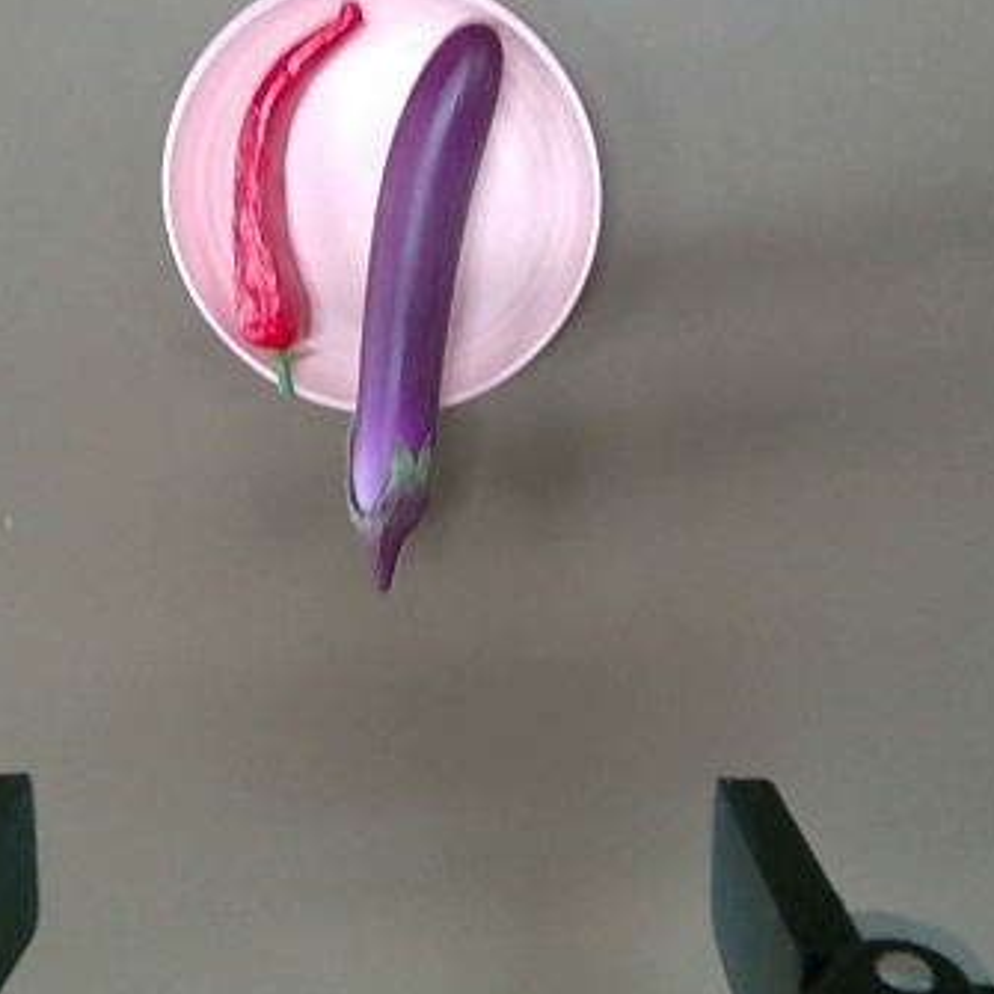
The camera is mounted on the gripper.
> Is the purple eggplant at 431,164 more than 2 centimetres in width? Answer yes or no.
Yes
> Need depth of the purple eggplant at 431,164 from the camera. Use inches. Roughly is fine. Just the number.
19
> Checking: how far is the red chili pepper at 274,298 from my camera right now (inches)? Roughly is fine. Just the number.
21
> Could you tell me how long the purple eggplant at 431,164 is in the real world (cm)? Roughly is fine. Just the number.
23
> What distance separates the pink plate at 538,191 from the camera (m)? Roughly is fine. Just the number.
0.52
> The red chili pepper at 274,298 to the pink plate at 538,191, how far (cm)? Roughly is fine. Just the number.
13
